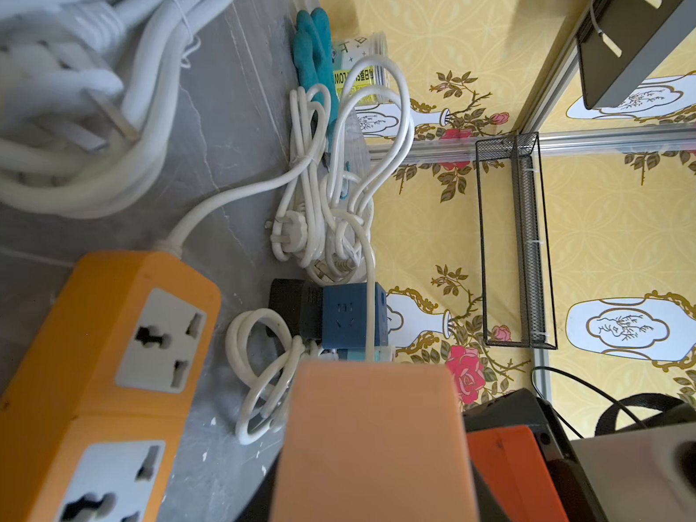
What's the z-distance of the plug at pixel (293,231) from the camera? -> The camera is 26.8cm from the plug at pixel (293,231).
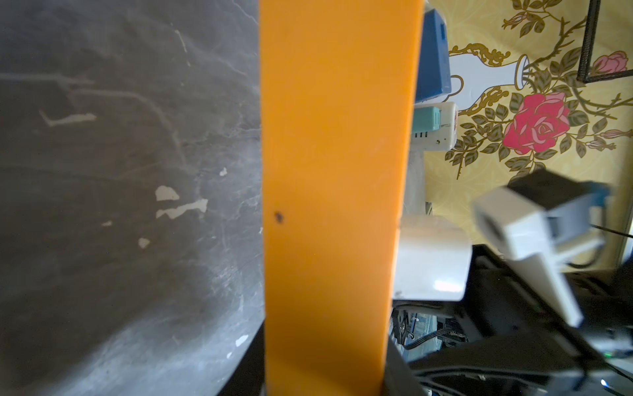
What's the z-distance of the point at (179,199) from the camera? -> The camera is 10.7cm from the point at (179,199).
